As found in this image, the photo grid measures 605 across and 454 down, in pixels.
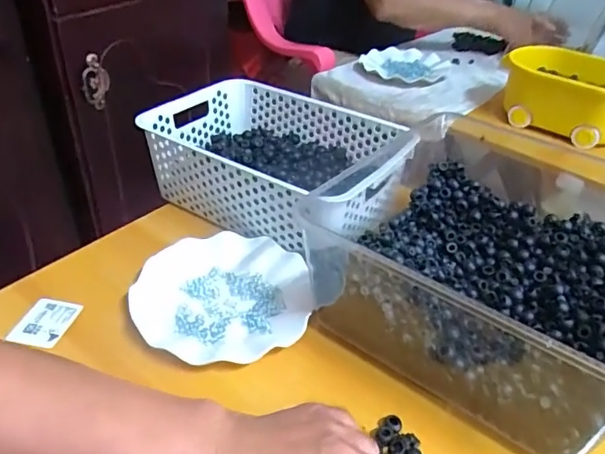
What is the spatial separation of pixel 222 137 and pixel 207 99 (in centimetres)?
6.0

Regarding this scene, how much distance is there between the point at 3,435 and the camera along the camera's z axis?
1.027 ft

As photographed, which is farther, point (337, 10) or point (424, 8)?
point (337, 10)

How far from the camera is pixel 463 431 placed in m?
0.457

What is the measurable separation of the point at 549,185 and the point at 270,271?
3.160 ft

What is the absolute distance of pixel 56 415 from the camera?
321 millimetres

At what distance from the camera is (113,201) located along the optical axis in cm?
106.9

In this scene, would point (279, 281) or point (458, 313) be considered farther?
point (279, 281)

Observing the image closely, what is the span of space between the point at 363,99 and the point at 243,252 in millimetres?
538

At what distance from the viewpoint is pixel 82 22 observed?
808 millimetres

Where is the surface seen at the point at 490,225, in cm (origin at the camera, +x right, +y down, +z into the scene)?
(21.6, -0.1, 61.3)

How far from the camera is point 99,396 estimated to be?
33.3 cm

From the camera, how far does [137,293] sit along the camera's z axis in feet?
1.780

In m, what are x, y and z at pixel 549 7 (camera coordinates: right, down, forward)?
(0.631, -0.560, 1.364)

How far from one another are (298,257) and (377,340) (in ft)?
0.486

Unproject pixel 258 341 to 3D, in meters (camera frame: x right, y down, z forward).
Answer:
(-0.043, 0.110, 0.514)

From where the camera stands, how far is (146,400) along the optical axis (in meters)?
0.342

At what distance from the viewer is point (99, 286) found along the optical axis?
57.7 centimetres

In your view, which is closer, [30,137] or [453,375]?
[453,375]

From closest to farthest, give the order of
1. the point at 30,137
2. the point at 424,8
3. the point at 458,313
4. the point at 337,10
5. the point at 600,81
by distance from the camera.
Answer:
1. the point at 458,313
2. the point at 30,137
3. the point at 600,81
4. the point at 424,8
5. the point at 337,10

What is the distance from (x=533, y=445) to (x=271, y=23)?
1.348m

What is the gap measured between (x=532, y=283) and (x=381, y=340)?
182mm

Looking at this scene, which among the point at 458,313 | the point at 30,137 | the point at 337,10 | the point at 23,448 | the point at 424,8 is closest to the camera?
the point at 23,448
